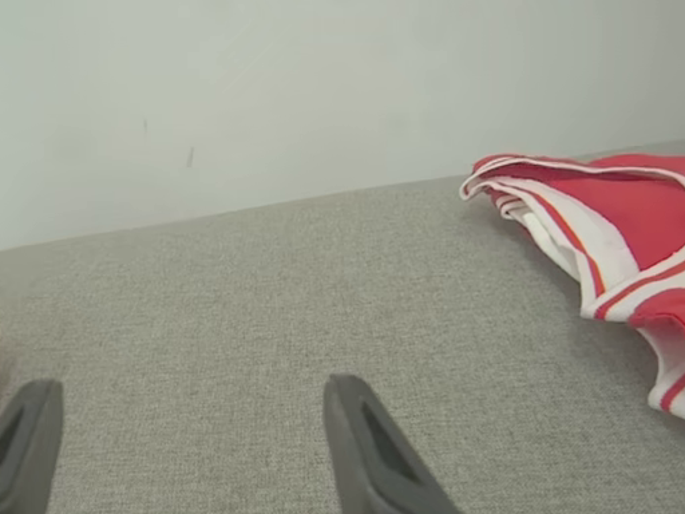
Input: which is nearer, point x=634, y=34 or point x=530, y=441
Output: Point x=530, y=441
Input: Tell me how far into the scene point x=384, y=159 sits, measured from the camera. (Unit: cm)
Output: 62.0 cm
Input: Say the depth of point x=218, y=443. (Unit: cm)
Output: 22.8 cm
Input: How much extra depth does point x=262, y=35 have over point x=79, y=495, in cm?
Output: 36.5 cm
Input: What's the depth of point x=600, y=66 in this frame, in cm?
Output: 60.5 cm
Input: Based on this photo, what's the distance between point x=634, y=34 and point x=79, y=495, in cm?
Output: 56.1 cm
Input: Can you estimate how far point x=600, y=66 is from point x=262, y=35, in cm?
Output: 27.3 cm
